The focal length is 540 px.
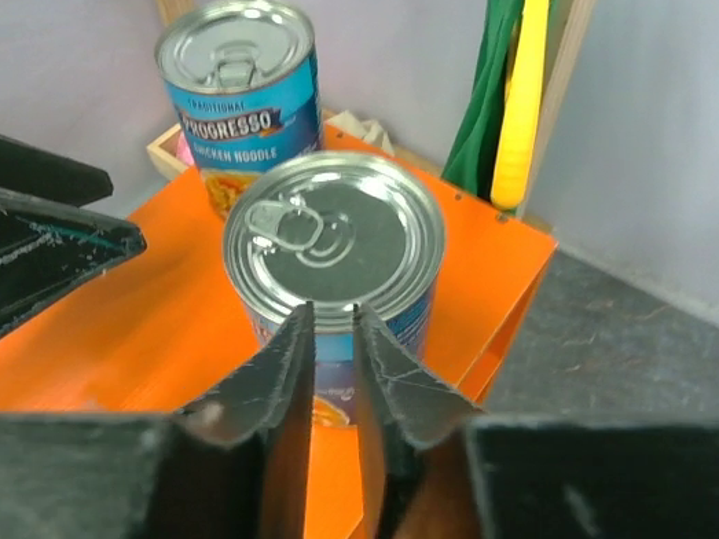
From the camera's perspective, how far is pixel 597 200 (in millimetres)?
663

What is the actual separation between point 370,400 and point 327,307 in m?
0.103

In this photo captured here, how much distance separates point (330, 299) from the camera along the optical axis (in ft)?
0.630

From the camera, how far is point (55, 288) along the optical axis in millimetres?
204

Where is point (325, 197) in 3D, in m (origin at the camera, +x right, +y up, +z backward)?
(-0.014, 0.029, -0.219)

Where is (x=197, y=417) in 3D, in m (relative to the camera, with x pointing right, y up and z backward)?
(-0.022, -0.020, -0.073)

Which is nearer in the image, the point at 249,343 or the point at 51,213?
the point at 51,213

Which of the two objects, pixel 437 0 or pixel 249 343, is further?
pixel 437 0

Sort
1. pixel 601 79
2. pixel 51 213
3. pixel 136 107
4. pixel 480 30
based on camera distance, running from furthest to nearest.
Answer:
pixel 136 107
pixel 480 30
pixel 601 79
pixel 51 213

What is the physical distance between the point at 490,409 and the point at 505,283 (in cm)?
35.3

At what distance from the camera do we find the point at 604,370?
65.3 centimetres

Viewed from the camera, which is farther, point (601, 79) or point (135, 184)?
point (135, 184)

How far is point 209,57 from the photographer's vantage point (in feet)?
0.906

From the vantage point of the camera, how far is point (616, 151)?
602 millimetres

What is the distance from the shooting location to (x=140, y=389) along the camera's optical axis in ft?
0.945

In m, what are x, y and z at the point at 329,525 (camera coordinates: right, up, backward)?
(-0.014, -0.119, -0.250)

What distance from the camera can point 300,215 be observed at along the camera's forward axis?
0.214 m

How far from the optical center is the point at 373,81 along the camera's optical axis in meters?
0.751

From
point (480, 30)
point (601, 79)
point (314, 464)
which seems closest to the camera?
point (314, 464)

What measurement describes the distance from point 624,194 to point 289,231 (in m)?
0.547

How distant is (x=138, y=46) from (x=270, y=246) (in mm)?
667

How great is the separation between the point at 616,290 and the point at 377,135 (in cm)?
38.6

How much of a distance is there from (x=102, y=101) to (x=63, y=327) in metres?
0.531
